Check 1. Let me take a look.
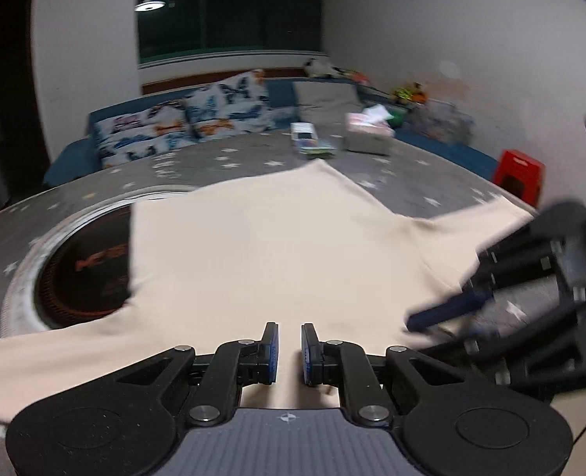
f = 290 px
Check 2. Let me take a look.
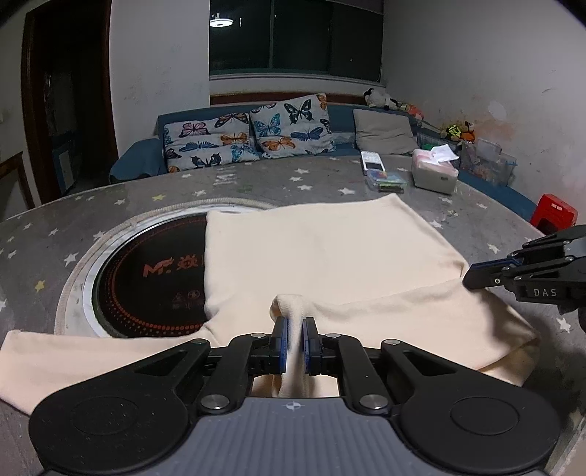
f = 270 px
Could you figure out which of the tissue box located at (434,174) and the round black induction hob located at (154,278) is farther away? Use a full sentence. Seen from the camera, of the tissue box located at (434,174) and the round black induction hob located at (154,278) the further one is the tissue box.
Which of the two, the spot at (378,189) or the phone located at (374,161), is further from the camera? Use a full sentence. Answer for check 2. Ranking the spot at (378,189) and the phone located at (374,161) by depth, the farther comes out as the phone located at (374,161).
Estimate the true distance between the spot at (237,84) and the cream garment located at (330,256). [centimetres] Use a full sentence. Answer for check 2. The straight-line distance between the spot at (237,84) and the cream garment located at (330,256) is 243.1 cm.
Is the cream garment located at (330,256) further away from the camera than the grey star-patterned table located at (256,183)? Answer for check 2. No
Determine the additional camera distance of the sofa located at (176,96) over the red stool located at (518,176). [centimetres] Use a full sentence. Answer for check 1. The additional distance from the camera to the sofa located at (176,96), beyond the red stool located at (518,176), is 38.4 cm.
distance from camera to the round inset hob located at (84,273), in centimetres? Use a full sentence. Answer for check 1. The round inset hob located at (84,273) lies at roughly 24.4 cm from the camera.
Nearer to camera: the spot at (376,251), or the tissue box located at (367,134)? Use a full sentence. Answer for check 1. Of the spot at (376,251) and the tissue box located at (367,134), the shallower in depth is the spot at (376,251).
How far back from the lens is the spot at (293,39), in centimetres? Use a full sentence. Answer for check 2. The camera sees the spot at (293,39) at a depth of 217.5 cm.
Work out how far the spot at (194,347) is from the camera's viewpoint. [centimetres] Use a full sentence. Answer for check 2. The spot at (194,347) appears at a camera distance of 8.9 cm.
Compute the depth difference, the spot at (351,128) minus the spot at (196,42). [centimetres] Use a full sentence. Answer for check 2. Along the optical axis, the spot at (351,128) lies beyond the spot at (196,42) by 64.0 cm.
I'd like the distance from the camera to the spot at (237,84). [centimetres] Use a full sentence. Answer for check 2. The spot at (237,84) lies at roughly 206.5 cm from the camera.
